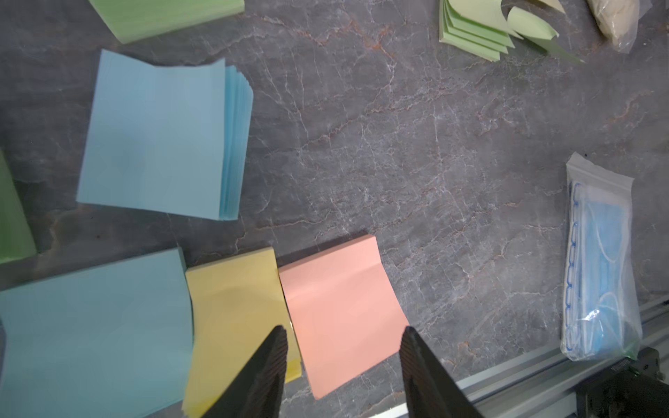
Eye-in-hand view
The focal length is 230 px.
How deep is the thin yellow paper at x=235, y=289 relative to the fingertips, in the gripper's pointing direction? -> approx. 4.6 centimetres
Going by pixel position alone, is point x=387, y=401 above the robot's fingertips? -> no
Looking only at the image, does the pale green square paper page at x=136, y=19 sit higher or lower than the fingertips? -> higher
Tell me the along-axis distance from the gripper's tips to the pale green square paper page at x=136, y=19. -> approx. 9.6 centimetres
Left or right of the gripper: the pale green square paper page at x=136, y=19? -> left
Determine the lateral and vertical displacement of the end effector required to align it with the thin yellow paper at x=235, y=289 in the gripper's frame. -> left by 6.5 centimetres, then down by 2.1 centimetres
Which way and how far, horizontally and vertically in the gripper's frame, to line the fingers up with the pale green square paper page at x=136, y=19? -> left by 11.3 centimetres, then up by 11.7 centimetres
